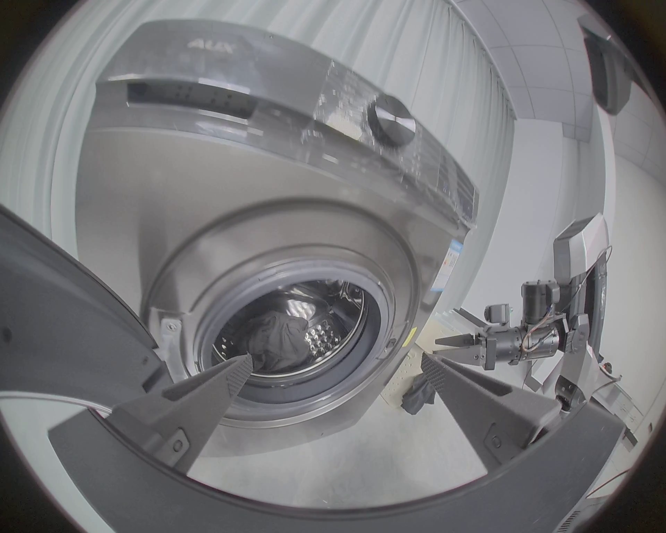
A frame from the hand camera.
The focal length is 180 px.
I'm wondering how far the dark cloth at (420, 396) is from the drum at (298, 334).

The distance is about 51.1 centimetres.

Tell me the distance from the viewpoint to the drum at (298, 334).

Approximately 46.5 centimetres.

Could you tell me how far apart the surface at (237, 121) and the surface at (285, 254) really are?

approx 13.2 centimetres

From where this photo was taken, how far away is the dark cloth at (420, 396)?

Its depth is about 52.6 centimetres.

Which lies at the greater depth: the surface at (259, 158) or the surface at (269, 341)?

The surface at (269, 341) is further away.

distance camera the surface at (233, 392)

Maybe 7.7 centimetres.

